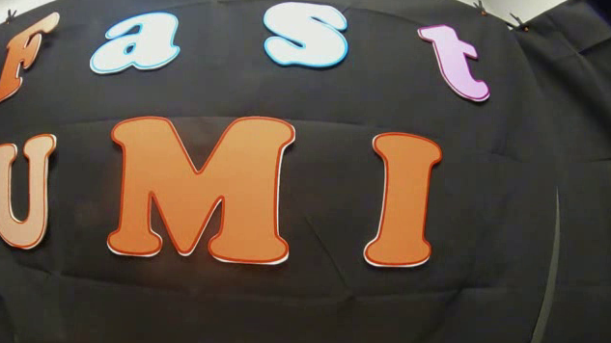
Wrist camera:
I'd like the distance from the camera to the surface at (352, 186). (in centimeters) 58.8 cm or so.
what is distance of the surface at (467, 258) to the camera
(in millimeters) Roughly 621 mm from the viewpoint.
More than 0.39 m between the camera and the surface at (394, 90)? yes
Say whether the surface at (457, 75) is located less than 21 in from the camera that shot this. no
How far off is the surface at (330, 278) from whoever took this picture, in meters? That's 0.562 m.
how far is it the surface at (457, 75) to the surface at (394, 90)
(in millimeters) It's about 216 mm.
